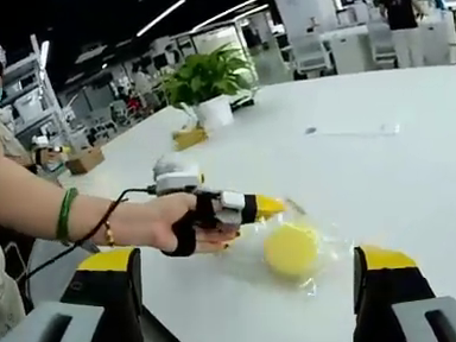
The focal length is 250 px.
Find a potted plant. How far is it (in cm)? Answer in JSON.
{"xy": [203, 84], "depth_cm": 91.2}
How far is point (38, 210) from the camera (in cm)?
20.8
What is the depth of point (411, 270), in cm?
7.3
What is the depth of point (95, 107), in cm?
550.6
